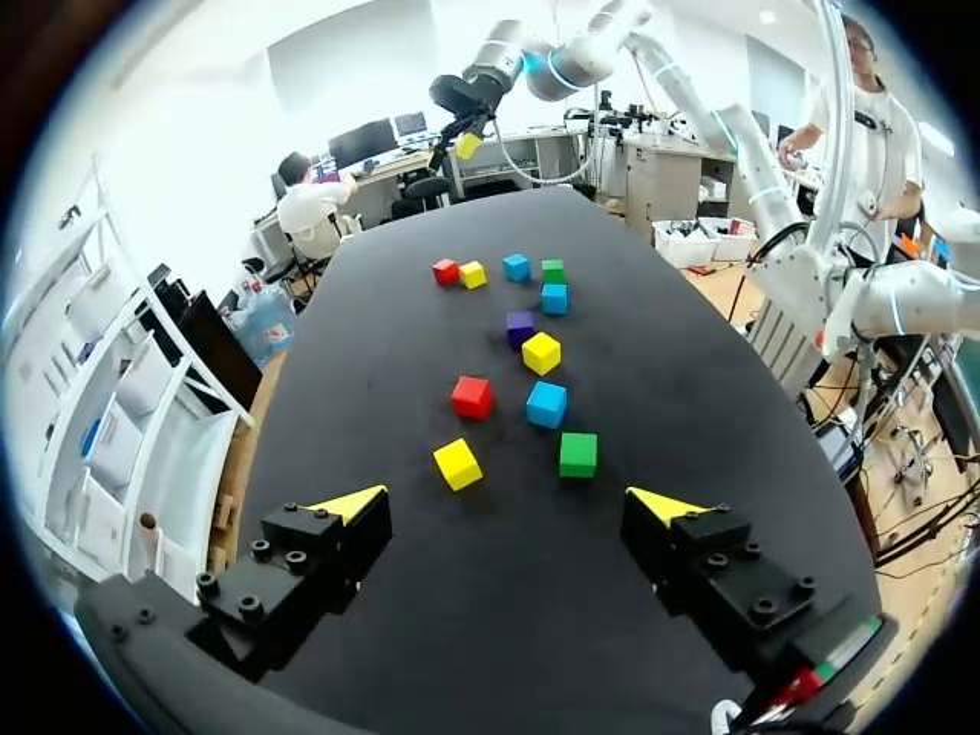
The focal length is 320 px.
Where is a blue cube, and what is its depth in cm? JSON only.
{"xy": [548, 398], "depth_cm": 29.9}
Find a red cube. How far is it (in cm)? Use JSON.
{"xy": [470, 394], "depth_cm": 31.6}
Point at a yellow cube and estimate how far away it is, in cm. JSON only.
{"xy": [461, 470], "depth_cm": 26.3}
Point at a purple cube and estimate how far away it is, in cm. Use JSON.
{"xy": [522, 329], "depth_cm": 37.5}
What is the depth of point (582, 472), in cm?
25.8
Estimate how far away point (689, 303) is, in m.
0.410
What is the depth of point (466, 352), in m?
0.399
